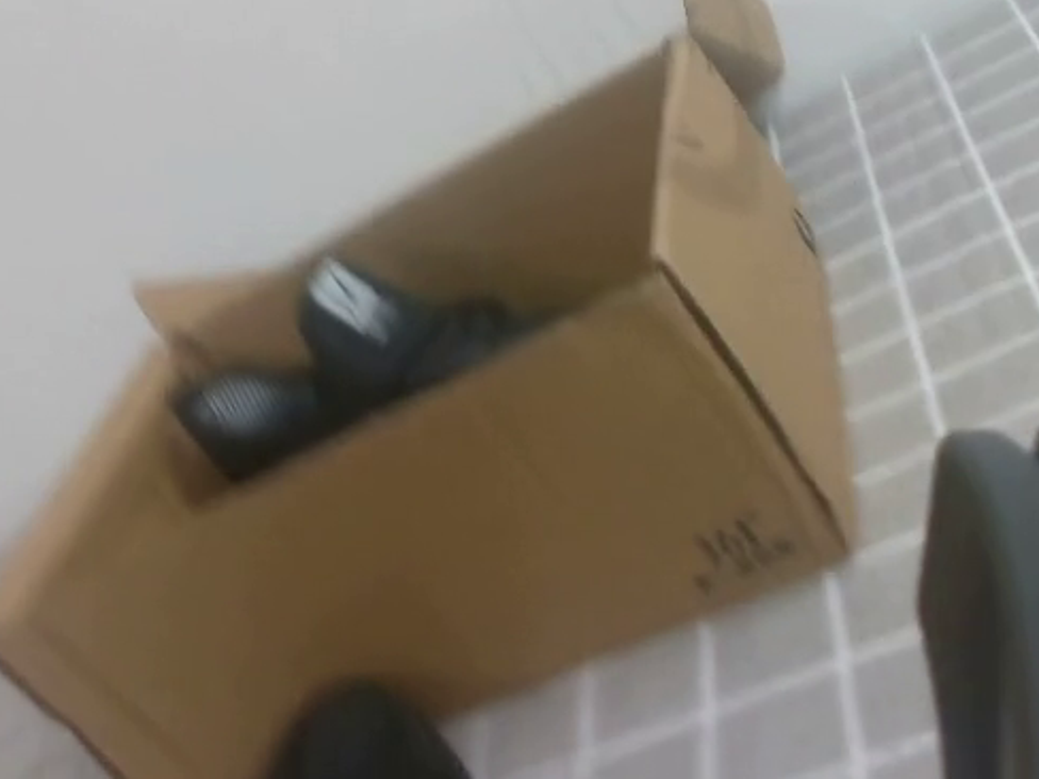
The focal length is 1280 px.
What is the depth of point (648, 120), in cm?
57.7
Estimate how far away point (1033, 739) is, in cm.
6.2
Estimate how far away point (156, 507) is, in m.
0.595
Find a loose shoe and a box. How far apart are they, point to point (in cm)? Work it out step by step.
Loose shoe: at (363, 743), depth ≈ 43.5 cm
Box: at (503, 548), depth ≈ 44.1 cm
Gap across the image ≈ 8.0 cm
Depth gap = 44.1 − 43.5 = 0.6 cm
Straight-line distance = √(gap across the image² + depth gap²) = √(8.0² + 0.6²) = 8.0 cm
